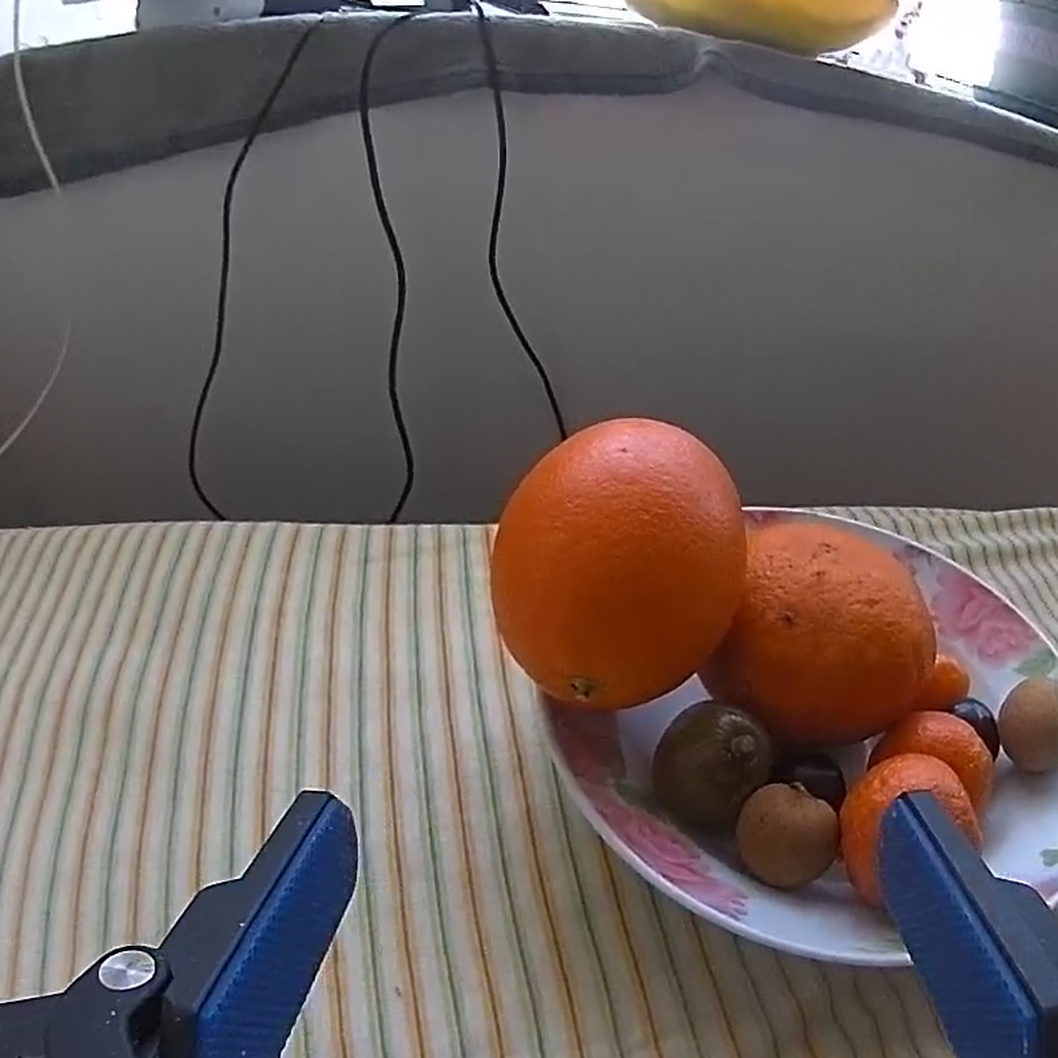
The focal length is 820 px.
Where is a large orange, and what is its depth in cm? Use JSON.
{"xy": [621, 535], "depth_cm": 18.2}
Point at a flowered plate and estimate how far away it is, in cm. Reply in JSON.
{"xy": [1045, 818], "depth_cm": 21.0}
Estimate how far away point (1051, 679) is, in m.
0.248
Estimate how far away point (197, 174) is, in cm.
34.1
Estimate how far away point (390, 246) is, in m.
0.381
